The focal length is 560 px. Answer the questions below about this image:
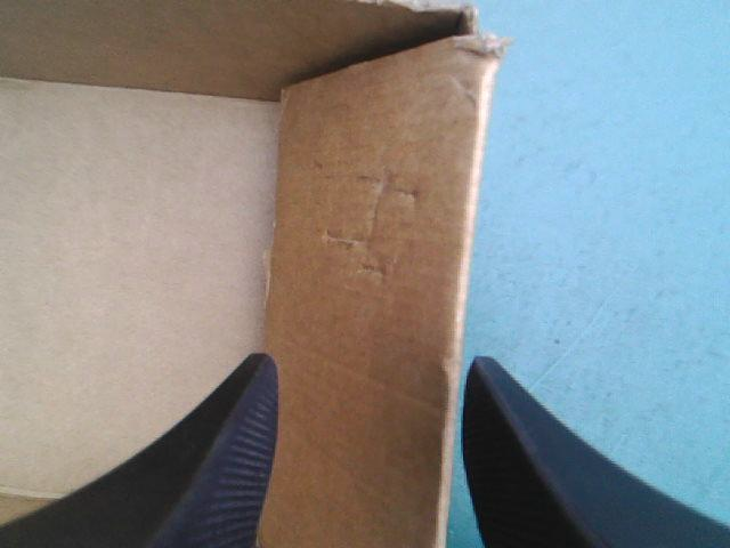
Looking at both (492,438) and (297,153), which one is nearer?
(492,438)

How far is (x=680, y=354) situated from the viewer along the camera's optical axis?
0.772ft

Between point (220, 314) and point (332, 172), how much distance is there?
9.5 centimetres

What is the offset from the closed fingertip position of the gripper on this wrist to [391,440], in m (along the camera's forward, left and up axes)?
(0.025, -0.006, -0.018)

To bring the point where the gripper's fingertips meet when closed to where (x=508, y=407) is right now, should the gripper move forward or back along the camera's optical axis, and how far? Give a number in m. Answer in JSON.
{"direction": "back", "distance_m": 0.027}

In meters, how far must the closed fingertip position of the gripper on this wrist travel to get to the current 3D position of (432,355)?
0.02

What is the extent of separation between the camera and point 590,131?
23.3cm

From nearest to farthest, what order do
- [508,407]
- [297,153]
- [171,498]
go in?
[171,498]
[508,407]
[297,153]

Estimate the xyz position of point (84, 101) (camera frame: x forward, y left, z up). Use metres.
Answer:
(0.235, 0.115, 0.061)

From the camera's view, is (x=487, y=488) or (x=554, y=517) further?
(x=487, y=488)

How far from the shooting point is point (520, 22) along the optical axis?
23.2cm

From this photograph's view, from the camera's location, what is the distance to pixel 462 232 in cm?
12.8

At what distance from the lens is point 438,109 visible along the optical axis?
13.3 cm

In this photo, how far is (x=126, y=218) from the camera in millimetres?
236

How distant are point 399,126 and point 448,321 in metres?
0.05

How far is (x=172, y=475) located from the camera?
0.07 meters

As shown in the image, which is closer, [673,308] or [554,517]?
[554,517]

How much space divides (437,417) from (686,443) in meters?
0.16

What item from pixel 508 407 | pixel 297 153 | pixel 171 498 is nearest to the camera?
pixel 171 498

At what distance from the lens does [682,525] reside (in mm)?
64

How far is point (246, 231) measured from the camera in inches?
9.30

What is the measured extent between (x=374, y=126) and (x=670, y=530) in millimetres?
116

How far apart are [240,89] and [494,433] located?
168 millimetres

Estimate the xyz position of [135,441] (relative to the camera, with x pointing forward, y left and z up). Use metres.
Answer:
(0.235, 0.095, -0.080)

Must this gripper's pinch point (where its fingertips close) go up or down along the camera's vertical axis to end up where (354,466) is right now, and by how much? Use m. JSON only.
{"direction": "down", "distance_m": 0.030}

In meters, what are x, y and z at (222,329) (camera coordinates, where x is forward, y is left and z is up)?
(0.236, 0.059, -0.034)

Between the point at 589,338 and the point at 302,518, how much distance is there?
0.13m
